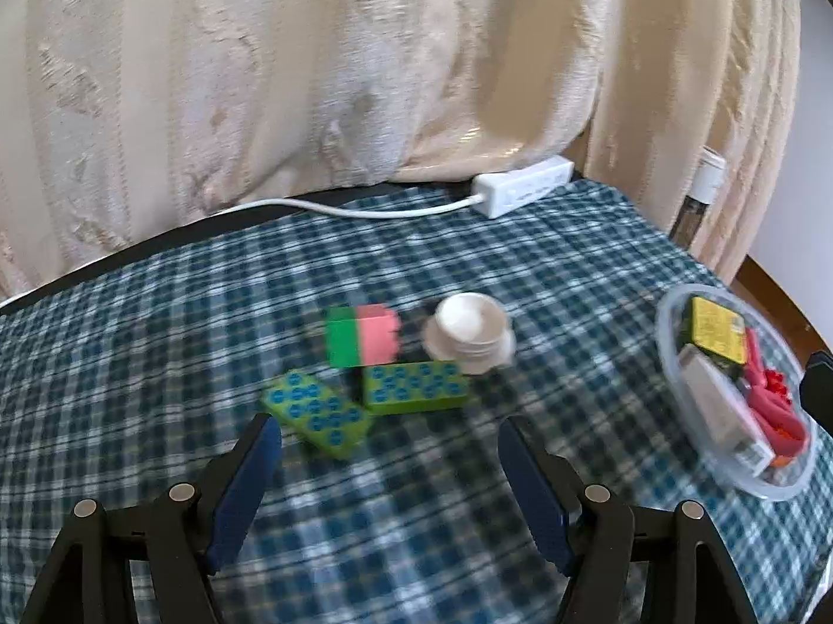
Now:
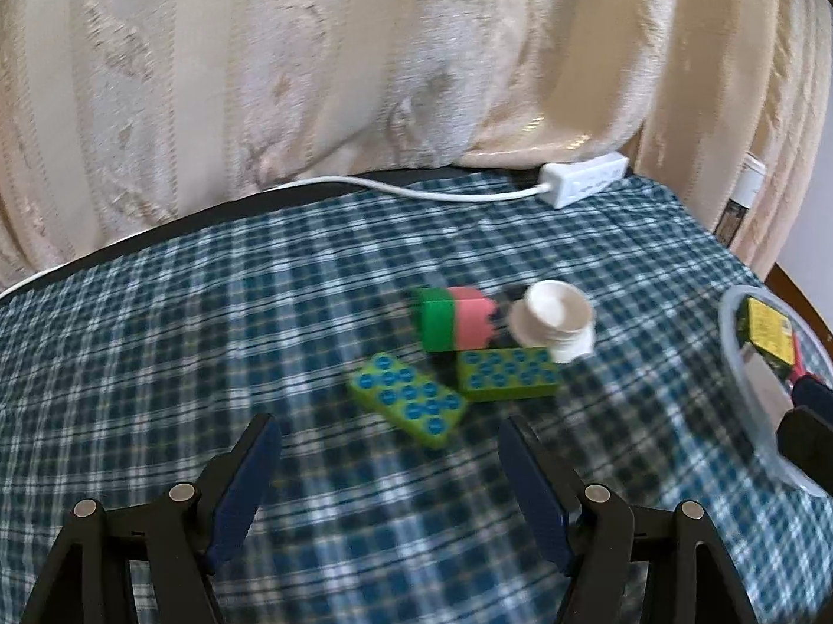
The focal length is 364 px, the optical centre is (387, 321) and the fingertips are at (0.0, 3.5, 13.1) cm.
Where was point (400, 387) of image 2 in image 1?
[307, 401]
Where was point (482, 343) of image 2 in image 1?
[389, 358]
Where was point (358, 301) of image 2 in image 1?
[282, 321]
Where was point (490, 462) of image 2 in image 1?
[394, 471]
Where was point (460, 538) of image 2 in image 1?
[361, 542]
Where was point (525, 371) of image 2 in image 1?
[429, 384]
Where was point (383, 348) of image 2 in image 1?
[300, 365]
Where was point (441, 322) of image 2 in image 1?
[347, 341]
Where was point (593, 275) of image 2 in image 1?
[521, 283]
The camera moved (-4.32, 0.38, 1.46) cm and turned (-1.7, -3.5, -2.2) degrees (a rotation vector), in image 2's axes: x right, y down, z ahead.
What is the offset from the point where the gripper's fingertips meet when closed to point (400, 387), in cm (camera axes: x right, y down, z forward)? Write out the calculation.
In image 1: (307, 401)
Lens distortion: small
With the camera's turn undone = (307, 401) rotated by (1.7, 3.5, 2.2) degrees = (328, 386)
Shift in x = 328 − 400 = -72 px
Pixels from centre = 328 − 387 = -59 px
Depth = (focal length × move right − pixels from centre × move ahead) / shift = (364 × (-4.32) − (-59) × 1.46) / (-72) = (-1572.48 − (-86.14)) / (-72) = -1486.34 / (-72) = 20.6 cm
Right of the camera = (x − centre x) × depth / focal length = (400 − 387) × 20.6 / 364 = 0.7 cm
Down from the camera = (y − centre y) × depth / focal length = (387 − 321) × 20.6 / 364 = 3.7 cm
Offset = (right, down, depth) − fingertips = (0.7, 3.7, 20.6) − (0.0, 3.5, 13.1) = (0.7, 0.2, 7.5) cm
Between the fingers? no
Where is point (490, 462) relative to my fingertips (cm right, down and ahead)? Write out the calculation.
In image 1: (394, 471)
Lens distortion: too large to triangulate
Depth ≈ 17.8 cm
Right of the camera ≈ 5.5 cm
Down from the camera ≈ 7.5 cm
Offset = (right, down, depth) − fingertips = (5.5, 7.5, 17.8) − (0.0, 3.5, 13.1) = (5.5, 4.0, 4.7) cm
Between the fingers? no
